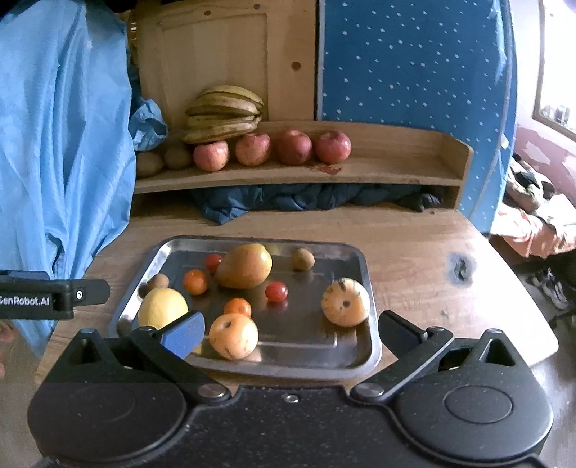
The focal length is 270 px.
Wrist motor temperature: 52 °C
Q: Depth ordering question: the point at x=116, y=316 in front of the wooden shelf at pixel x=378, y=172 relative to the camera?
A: Yes.
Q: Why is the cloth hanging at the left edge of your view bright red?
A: The cloth hanging at the left edge is blue, not red.
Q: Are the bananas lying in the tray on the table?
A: No, they're on the shelf.
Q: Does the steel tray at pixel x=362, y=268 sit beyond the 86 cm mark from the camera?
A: No.
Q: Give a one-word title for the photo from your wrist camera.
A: Produce
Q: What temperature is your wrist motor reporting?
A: My wrist motor is reporting 52 °C.
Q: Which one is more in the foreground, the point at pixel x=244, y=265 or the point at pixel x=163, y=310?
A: The point at pixel x=163, y=310.
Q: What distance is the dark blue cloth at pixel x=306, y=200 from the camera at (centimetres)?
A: 47.6 cm.
